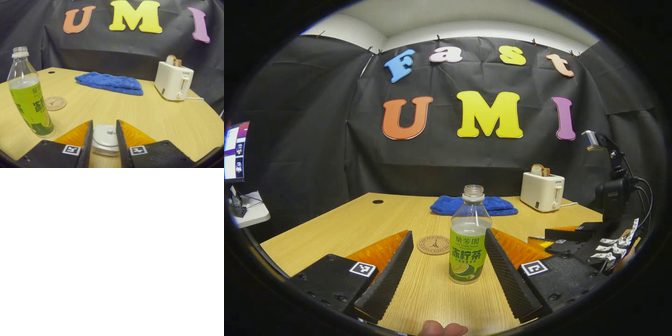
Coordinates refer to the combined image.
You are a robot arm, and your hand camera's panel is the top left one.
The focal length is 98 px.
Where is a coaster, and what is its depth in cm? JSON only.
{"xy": [55, 103], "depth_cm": 29.5}
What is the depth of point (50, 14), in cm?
69.3
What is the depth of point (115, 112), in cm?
29.2
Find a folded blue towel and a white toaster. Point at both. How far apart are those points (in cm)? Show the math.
Folded blue towel: pixel (110, 82), depth: about 49.0 cm
White toaster: pixel (174, 80), depth: about 33.5 cm
Offset in the image plane: about 26.1 cm
Depth offset = 49.0 - 33.5 = 15.5 cm
Straight-line distance = sqrt(offset in the image plane^2 + depth offset^2) = sqrt(26.1^2 + 15.5^2) = 30.4 cm
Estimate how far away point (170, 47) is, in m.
0.48
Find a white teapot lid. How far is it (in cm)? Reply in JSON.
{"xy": [105, 135], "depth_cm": 11.5}
